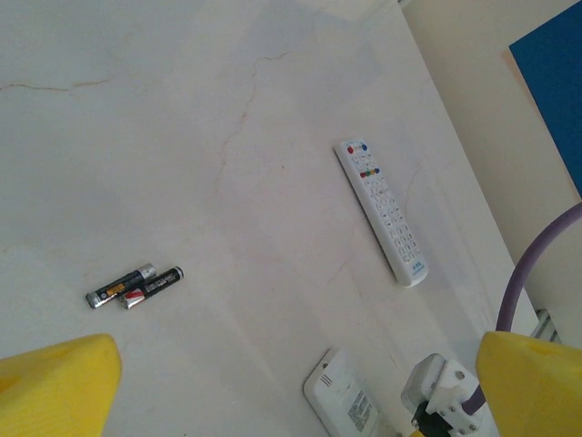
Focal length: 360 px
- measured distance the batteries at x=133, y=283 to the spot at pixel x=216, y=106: 7.1 in
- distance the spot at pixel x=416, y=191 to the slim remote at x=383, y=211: 5.2 in
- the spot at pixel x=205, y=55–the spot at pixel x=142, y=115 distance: 4.1 in
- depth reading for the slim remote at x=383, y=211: 16.0 in
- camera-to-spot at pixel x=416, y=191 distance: 20.1 in
